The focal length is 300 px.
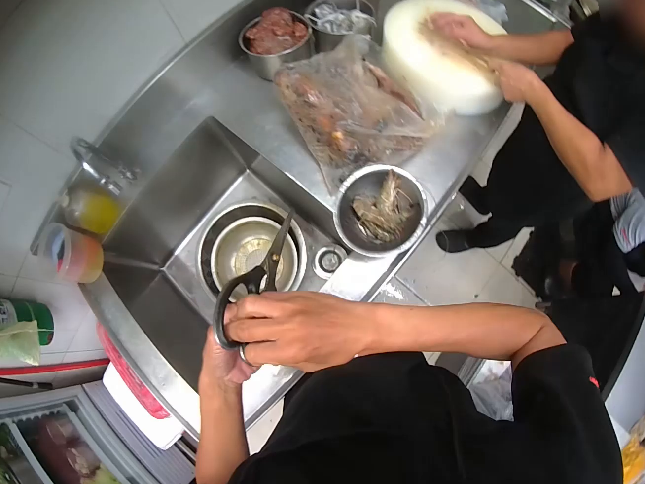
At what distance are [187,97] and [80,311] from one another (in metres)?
0.813

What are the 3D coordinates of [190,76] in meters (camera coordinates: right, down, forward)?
(-0.368, -0.453, 0.689)

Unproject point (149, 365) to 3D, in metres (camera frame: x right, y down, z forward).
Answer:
(-0.393, 0.286, 0.566)

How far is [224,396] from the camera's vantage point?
0.322 meters

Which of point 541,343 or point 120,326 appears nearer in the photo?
point 541,343

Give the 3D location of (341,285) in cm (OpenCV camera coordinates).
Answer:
(3.6, 8.5, 59.2)

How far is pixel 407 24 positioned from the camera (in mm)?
576

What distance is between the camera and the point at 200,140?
976 millimetres

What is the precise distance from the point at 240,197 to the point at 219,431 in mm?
768

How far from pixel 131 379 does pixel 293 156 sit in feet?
2.819

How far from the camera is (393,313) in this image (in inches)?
11.15

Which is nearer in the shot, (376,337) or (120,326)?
(376,337)

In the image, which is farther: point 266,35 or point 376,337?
point 266,35

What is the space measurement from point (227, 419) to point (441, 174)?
60.2 centimetres

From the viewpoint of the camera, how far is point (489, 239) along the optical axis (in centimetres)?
121.5

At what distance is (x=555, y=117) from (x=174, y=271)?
111.4 centimetres

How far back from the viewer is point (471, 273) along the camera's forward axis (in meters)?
1.253

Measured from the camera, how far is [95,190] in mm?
552

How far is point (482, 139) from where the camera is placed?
2.180 ft

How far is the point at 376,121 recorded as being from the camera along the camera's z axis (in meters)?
0.492

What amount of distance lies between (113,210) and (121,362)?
0.514 metres
